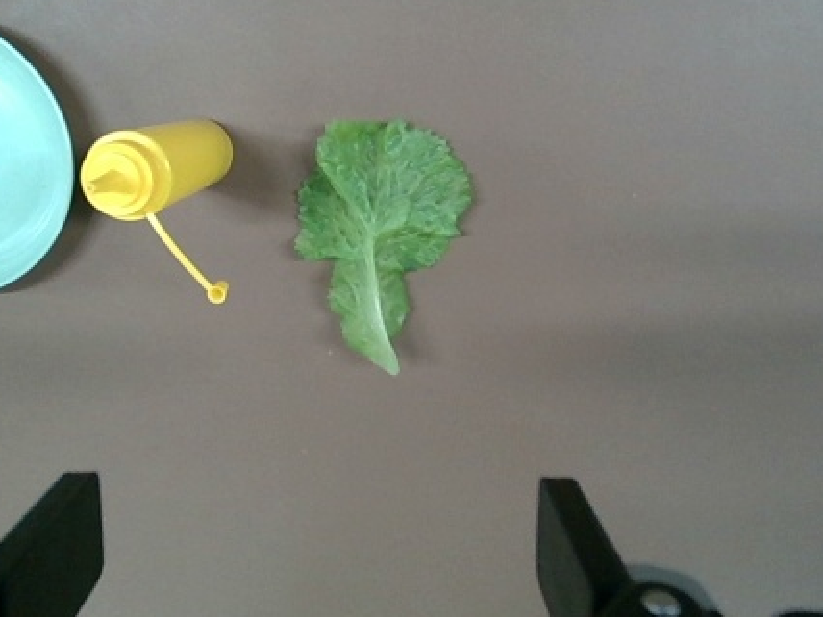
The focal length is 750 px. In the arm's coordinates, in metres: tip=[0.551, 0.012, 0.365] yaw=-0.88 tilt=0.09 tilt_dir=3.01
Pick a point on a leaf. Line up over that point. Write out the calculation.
Leaf: pixel (385, 197)
Spot straight below the gripper: (388, 222)
Gap right in the image ~ -0.002 m
Gap up in the image ~ 0.017 m
Image right, in the arm's axes = (cos(yaw), sin(yaw)) = (cos(-0.88), sin(-0.88)) = (0.637, -0.771)
Image up, in the arm's axes = (-sin(yaw), cos(yaw)) = (0.771, 0.637)
Move = gap right * image right + gap up * image up = -0.002 * (0.637, -0.771) + 0.017 * (0.771, 0.637) = (0.012, 0.012) m
Goal = tip + move = (0.551, 0.012) + (0.012, 0.012) = (0.563, 0.024) m
Length of the move = sqrt(0.012**2 + 0.012**2) = 0.017 m
Already lined up (within 0.02 m)? 0.017 < 0.02, so yes
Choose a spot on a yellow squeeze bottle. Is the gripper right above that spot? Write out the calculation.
Yellow squeeze bottle: pixel (137, 172)
Spot straight below the gripper: (388, 222)
Gap right in the image ~ -0.120 m
Gap up in the image ~ 0.049 m
Image right, in the arm's axes = (cos(yaw), sin(yaw)) = (cos(-0.88), sin(-0.88)) = (0.637, -0.771)
Image up, in the arm's axes = (-sin(yaw), cos(yaw)) = (0.771, 0.637)
Move = gap right * image right + gap up * image up = -0.120 * (0.637, -0.771) + 0.049 * (0.771, 0.637) = (-0.039, 0.124) m
Goal = tip + move = (0.551, 0.012) + (-0.039, 0.124) = (0.512, 0.136) m
Length of the move = sqrt((-0.039)**2 + 0.124**2) = 0.130 m
Lined up (within 0.02 m)? 0.130 >= 0.02, so no
